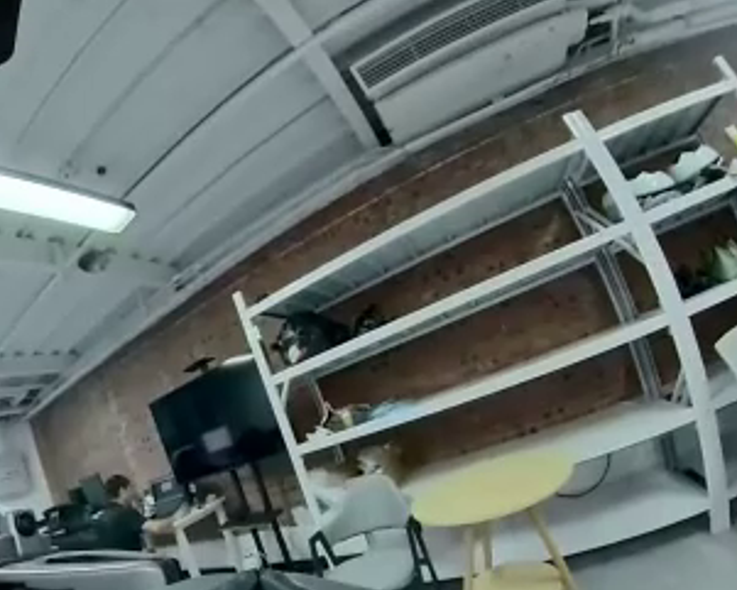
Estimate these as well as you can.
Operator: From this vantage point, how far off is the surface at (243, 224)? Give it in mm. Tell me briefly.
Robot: The surface at (243, 224) appears at a camera distance of 3000 mm.
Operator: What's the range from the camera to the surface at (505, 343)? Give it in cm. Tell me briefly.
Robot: The distance from the camera to the surface at (505, 343) is 233.8 cm.
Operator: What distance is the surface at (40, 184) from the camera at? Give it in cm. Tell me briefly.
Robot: Along the camera's viewing axis, the surface at (40, 184) is 126.7 cm out.
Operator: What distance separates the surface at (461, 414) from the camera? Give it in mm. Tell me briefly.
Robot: In camera coordinates, the surface at (461, 414) has a depth of 2328 mm.
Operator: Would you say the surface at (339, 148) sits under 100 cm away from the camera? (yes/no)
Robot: no
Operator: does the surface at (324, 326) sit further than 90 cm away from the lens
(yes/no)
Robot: yes
